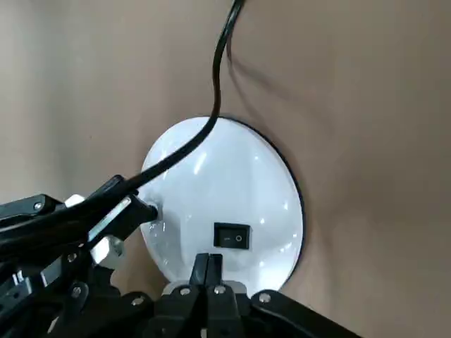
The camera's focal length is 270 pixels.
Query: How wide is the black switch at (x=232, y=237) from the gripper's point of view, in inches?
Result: 0.7 in
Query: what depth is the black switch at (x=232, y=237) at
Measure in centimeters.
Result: 18.0 cm
